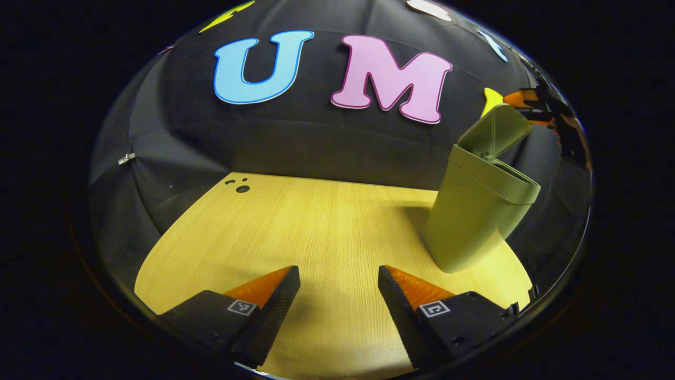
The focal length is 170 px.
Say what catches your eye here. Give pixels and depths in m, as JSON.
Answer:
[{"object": "black cloth wall", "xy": [316, 142], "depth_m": 0.533}, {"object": "olive-green bin", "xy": [477, 210], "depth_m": 0.221}, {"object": "wooden table", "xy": [316, 227], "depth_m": 0.442}]

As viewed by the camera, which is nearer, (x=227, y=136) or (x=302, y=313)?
(x=302, y=313)

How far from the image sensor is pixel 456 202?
0.938 ft

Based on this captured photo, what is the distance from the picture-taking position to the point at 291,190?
1.926ft

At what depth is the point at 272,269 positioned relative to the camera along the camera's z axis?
0.300 metres

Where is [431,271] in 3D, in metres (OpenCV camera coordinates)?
(0.228, 0.206, 0.323)

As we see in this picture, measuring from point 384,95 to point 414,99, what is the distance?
0.095 meters

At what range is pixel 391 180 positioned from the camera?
0.622 m

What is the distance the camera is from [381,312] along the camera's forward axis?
9.22 inches

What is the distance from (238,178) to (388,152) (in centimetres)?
60.7

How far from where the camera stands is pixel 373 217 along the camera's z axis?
50.4 cm

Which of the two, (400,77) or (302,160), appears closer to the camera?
(400,77)

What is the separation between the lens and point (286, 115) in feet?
1.510

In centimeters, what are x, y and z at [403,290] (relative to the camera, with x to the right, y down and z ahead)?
(4.9, 7.8, 9.8)

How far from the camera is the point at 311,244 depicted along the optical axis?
38.3 cm

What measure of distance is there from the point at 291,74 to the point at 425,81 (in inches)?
15.80

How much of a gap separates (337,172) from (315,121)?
9.06 inches

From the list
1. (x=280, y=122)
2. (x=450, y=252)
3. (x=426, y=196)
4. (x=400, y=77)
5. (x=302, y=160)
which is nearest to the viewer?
(x=450, y=252)
